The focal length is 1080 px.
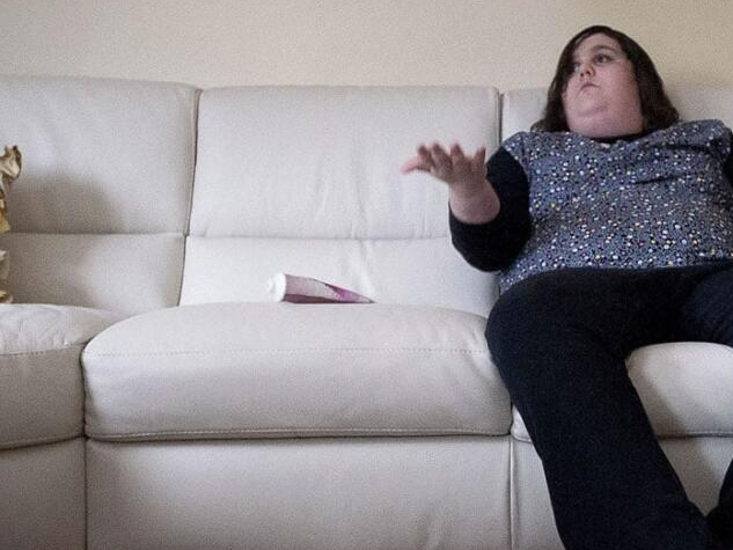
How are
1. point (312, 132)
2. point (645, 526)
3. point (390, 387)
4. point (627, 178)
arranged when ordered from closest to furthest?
point (645, 526), point (390, 387), point (627, 178), point (312, 132)

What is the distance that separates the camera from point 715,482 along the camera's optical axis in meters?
1.55

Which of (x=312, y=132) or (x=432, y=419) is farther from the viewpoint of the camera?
(x=312, y=132)

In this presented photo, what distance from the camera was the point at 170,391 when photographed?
161cm

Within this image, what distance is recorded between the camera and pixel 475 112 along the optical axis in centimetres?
226

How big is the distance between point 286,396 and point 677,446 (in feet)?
1.89

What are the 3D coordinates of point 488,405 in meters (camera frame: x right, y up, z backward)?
(0.18, -0.19, -1.59)

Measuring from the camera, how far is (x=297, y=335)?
5.32 ft

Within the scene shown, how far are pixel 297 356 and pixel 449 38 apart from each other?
1.16m

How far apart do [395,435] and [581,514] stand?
14.0 inches

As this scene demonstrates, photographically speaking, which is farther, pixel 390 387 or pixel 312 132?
pixel 312 132

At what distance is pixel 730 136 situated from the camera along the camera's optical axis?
6.53 ft

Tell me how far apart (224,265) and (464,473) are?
78cm

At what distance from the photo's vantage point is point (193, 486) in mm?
1633

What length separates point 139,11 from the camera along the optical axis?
2.55 metres

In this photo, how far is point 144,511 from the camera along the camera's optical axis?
164 cm

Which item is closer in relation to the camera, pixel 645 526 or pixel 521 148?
pixel 645 526

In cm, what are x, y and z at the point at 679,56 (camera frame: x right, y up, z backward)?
(73, 51, -246)

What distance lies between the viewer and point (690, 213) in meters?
1.80

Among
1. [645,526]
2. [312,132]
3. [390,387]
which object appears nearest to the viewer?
[645,526]

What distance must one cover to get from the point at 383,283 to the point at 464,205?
1.34 feet

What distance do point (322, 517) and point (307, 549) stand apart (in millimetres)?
54

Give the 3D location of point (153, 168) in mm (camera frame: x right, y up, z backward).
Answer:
(-434, 220, -2279)
